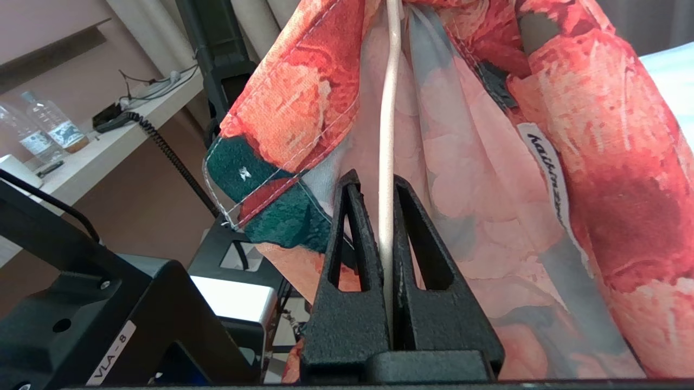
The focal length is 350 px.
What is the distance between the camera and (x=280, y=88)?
11.4 cm

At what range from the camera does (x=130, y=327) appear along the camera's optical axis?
21.1 cm

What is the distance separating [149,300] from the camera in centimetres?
22.6

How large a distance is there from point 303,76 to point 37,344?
7.69 inches

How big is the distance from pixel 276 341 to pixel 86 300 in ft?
1.062

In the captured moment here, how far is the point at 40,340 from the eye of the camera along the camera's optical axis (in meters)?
0.178

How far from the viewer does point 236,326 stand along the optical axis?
451mm

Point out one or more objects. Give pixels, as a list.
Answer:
- wire [387,109]
- neck label [547,173]

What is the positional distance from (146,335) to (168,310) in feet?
0.076

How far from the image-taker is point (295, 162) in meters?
0.124

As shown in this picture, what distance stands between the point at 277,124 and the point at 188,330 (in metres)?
0.227

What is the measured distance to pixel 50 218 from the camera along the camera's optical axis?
0.198 m

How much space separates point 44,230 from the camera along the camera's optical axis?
0.640 ft

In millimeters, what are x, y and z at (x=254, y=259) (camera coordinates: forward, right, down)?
(538, -145, 98)

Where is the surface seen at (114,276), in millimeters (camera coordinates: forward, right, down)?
(209, -141, 49)
